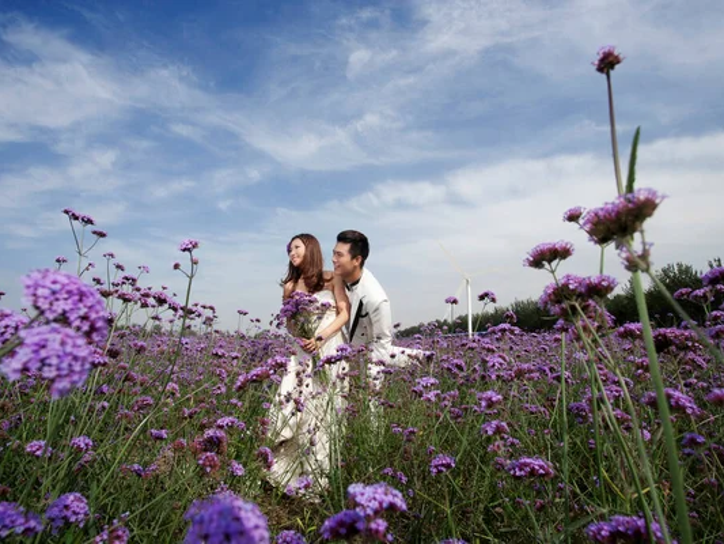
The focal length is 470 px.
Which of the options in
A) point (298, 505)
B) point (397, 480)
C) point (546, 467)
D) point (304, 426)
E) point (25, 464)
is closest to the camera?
point (546, 467)

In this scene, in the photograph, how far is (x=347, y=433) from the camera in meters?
4.01

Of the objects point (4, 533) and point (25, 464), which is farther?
point (25, 464)

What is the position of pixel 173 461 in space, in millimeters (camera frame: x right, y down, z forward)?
(-1057, 1062, 2620)

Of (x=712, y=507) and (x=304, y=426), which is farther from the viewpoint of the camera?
(x=304, y=426)

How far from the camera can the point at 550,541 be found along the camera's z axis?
6.23 ft

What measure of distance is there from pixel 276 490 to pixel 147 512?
1.43 metres

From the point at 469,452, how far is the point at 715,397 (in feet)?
7.09

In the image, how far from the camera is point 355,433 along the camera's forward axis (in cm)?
397

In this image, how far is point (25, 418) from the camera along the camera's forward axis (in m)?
2.98

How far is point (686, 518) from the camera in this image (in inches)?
43.3

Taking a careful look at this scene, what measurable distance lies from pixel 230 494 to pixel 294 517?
1.59m

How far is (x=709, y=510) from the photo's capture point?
8.35ft

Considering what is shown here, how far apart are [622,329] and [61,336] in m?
2.96

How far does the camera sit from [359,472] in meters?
3.54

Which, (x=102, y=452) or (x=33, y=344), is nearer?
(x=33, y=344)

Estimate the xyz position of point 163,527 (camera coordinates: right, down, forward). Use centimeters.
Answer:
(-96, 124, 227)

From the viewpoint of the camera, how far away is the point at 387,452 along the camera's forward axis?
3.43m

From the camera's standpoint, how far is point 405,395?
5249 mm

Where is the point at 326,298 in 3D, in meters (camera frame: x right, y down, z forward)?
(-0.45, 0.34, 5.98)

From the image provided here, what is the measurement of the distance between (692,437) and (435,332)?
17.1 feet

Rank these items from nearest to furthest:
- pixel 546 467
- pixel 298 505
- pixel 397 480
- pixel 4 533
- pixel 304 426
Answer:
pixel 4 533 → pixel 546 467 → pixel 397 480 → pixel 298 505 → pixel 304 426

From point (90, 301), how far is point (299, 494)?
2.79 meters
